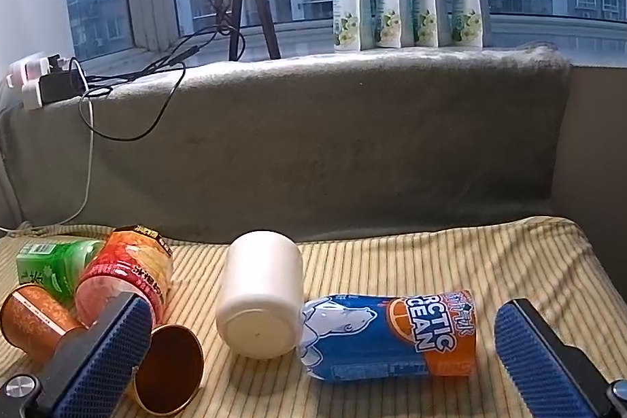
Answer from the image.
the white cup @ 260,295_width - 7cm.
